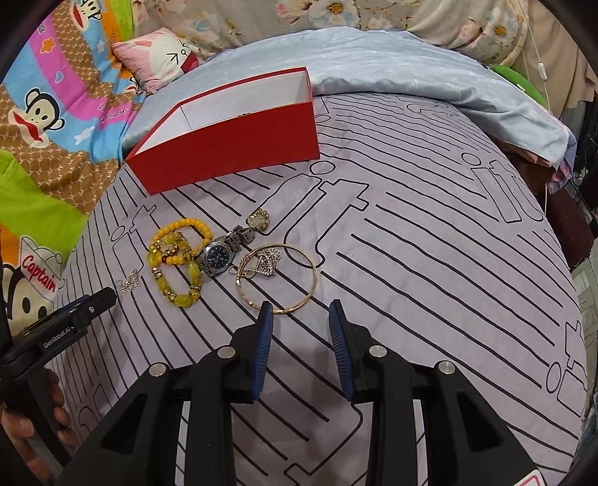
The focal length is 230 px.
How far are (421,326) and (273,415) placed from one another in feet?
0.357

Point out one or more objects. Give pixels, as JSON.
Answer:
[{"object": "thin gold bangle", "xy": [299, 295]}]

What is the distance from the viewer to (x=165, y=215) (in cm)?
23.0

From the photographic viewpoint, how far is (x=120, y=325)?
0.540ft

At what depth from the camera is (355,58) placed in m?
0.396

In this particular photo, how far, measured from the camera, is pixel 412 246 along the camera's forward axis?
159 millimetres

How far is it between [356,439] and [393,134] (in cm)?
29.8

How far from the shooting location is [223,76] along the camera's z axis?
0.452 meters

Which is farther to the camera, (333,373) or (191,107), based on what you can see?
(191,107)

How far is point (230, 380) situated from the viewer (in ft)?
0.221

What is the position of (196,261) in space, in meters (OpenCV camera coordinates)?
(-0.085, 0.008, 0.175)

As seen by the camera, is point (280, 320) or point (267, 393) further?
point (280, 320)

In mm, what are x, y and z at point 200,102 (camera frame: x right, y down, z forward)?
(-171, -257, 311)

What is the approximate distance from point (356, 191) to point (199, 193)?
166mm

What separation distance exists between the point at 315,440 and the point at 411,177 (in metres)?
0.227

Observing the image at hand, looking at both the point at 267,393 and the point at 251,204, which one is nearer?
the point at 267,393

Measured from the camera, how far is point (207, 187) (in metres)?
0.237

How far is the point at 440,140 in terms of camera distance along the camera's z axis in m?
0.223
